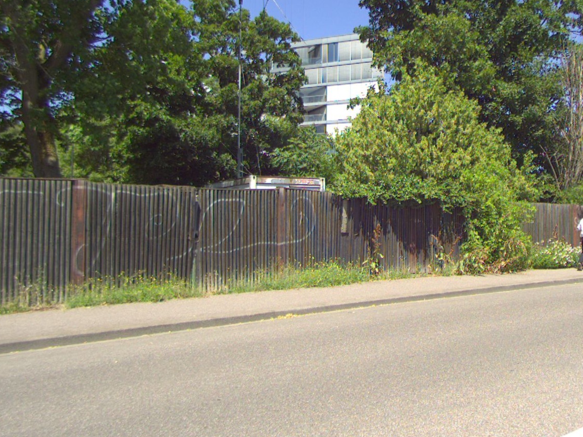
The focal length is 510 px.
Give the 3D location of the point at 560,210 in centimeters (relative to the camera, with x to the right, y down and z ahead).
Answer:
(950, -28, 1707)

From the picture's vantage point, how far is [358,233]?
1231cm

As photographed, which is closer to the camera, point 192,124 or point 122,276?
point 122,276

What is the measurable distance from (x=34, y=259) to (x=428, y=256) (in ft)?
29.8

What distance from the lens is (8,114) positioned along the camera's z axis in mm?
19460

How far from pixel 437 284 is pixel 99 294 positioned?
260 inches

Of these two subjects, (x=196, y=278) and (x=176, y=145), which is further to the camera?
(x=176, y=145)

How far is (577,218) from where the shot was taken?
48.2 feet

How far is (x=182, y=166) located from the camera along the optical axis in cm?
3205

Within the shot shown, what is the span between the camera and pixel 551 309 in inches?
320

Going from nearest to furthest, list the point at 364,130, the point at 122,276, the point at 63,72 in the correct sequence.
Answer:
1. the point at 122,276
2. the point at 63,72
3. the point at 364,130

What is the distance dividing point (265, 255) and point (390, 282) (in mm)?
2723

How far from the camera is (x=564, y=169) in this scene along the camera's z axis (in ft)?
63.7

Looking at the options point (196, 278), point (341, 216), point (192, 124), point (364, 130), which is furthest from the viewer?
point (192, 124)

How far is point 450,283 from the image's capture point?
35.5 ft

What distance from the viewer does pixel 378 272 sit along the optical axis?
12302 millimetres

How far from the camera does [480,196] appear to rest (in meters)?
14.6

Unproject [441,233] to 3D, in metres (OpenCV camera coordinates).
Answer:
(4.21, 0.40, 13.91)

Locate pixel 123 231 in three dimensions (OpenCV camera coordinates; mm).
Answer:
(-2971, 227, 9488)

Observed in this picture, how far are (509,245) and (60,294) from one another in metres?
11.3

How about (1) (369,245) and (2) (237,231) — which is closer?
(2) (237,231)

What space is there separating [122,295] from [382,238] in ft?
20.8

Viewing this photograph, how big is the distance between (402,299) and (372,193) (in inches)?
134
